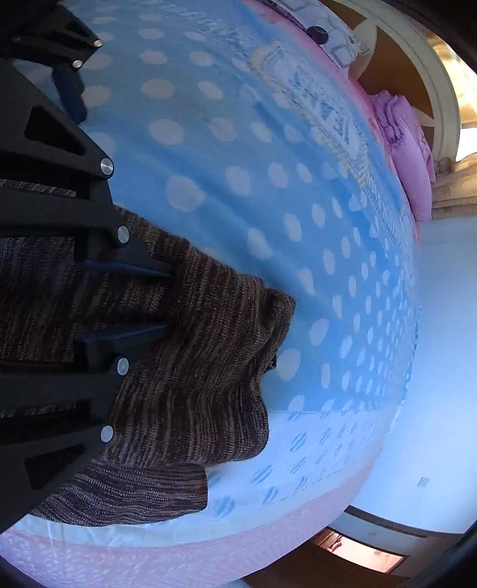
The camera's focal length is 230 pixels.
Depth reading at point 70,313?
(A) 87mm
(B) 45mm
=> (A) 87mm
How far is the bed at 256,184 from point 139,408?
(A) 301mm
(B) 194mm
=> (B) 194mm
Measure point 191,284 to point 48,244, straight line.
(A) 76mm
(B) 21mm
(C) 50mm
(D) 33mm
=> (A) 76mm
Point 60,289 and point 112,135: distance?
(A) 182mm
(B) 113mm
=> (B) 113mm
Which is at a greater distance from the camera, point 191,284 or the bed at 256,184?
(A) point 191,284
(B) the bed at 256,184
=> (B) the bed at 256,184
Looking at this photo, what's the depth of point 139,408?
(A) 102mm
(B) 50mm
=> (A) 102mm
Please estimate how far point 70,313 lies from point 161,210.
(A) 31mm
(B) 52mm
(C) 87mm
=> (C) 87mm
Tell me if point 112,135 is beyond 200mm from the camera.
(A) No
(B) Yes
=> (A) No
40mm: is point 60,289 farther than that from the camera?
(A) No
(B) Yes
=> (B) Yes
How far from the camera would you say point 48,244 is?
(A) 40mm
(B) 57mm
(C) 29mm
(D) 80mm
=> (D) 80mm
